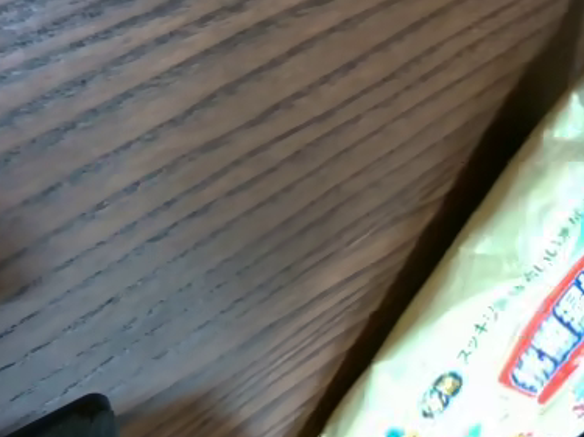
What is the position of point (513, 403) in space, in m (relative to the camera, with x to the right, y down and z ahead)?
(0.092, 0.078, 0.197)

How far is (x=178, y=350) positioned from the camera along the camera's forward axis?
0.462ft

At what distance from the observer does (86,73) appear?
10.6cm

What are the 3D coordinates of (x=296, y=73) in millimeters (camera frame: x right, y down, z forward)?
(2, -37, 132)

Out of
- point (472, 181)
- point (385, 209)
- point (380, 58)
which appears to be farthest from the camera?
point (472, 181)

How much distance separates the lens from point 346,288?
17.1cm

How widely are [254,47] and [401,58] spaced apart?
0.160 feet

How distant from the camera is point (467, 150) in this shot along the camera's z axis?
18.2 cm

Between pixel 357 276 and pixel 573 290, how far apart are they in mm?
88

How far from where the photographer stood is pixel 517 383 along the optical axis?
0.193 m

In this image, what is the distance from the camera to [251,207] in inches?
5.44

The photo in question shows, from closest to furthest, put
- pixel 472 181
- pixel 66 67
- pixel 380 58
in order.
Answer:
1. pixel 66 67
2. pixel 380 58
3. pixel 472 181

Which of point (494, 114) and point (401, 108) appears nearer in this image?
point (401, 108)

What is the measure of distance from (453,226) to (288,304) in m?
0.078

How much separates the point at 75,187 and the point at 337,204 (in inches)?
2.84

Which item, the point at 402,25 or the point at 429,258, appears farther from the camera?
the point at 429,258

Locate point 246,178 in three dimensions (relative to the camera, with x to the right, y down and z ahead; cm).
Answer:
(-1.1, -1.0, 13.4)

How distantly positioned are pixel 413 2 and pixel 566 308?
128mm

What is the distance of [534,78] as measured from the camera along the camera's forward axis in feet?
0.628

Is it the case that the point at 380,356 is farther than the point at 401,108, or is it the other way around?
the point at 380,356

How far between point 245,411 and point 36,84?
11.0cm

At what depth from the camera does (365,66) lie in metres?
0.143

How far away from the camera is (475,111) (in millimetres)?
178
